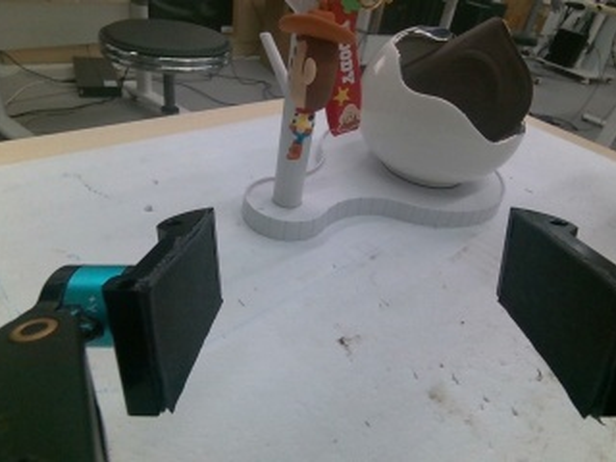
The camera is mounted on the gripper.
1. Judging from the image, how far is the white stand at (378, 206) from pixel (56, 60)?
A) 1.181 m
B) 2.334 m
B
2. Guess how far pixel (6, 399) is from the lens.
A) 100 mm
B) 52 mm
B
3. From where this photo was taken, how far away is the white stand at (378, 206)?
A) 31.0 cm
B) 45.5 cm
A
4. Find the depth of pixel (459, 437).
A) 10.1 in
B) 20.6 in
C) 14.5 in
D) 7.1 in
D
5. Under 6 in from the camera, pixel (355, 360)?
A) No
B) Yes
A
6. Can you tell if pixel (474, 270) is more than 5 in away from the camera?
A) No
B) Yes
B
